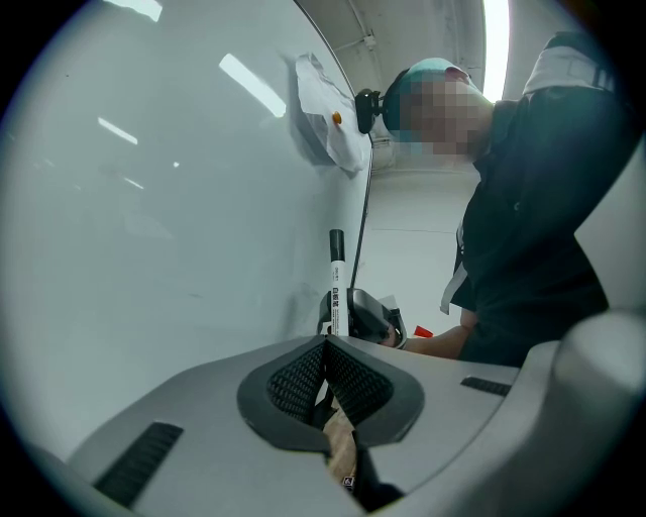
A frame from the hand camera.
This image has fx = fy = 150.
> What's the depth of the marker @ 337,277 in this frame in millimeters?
Roughly 145mm.
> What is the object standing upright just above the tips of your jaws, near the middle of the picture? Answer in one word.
Marker
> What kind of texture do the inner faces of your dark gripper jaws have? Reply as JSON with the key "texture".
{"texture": "mesh-like grid"}
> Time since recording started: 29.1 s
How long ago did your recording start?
Your recording started 29.1 s ago.
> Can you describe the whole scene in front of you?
A gripper with dark jaws is in the foreground, with a black-and-white marker just beyond it. A large glossy white surface fills the left side, with a crumpled white sheet near its edge. On the right, a person in a dark top with a blurred face leans in under bright ceiling lights.
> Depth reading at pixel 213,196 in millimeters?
Somewhere near 110mm.
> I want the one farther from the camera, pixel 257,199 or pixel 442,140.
Pixel 442,140 is farther.
